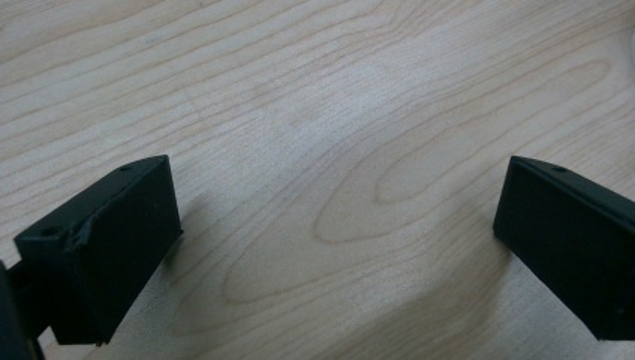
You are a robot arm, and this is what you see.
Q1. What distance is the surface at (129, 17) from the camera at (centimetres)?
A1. That's 12.5 cm.

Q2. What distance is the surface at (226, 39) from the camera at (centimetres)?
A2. That's 12.1 cm.

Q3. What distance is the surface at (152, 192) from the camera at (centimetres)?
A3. That's 7.2 cm.

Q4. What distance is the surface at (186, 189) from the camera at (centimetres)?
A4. That's 9.9 cm.

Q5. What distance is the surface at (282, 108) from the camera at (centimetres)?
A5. That's 11.0 cm.

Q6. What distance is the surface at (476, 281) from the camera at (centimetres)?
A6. That's 9.1 cm.

